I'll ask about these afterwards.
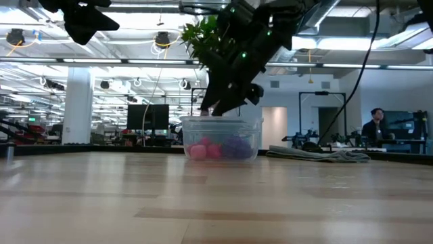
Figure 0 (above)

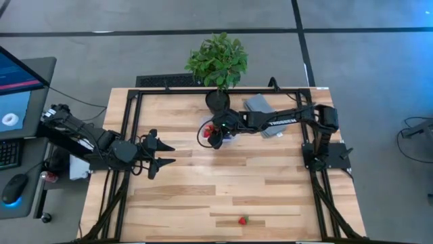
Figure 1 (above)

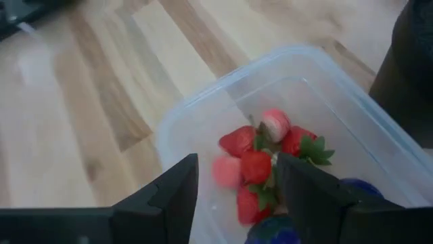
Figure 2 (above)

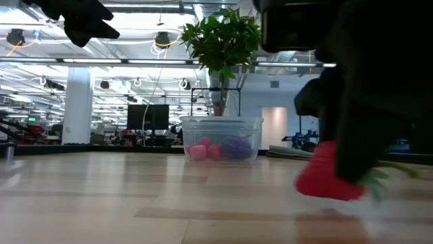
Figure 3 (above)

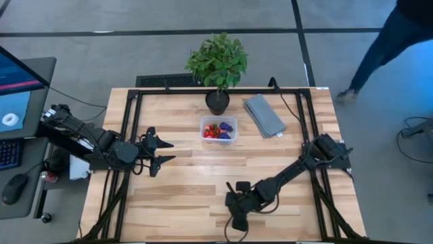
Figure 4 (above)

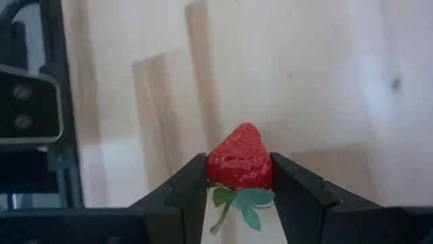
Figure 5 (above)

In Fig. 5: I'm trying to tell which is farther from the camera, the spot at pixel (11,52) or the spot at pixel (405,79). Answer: The spot at pixel (11,52).
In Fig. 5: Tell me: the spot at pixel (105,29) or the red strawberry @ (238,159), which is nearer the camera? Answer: The red strawberry @ (238,159).
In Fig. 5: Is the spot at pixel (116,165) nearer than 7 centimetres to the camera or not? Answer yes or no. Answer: No.
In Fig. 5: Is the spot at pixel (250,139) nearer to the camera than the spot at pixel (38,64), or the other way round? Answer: The spot at pixel (250,139).
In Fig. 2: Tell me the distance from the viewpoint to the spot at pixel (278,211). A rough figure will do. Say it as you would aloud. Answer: Seventeen centimetres.
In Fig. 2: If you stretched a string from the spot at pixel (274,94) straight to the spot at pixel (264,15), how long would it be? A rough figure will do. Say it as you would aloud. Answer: Eleven centimetres.
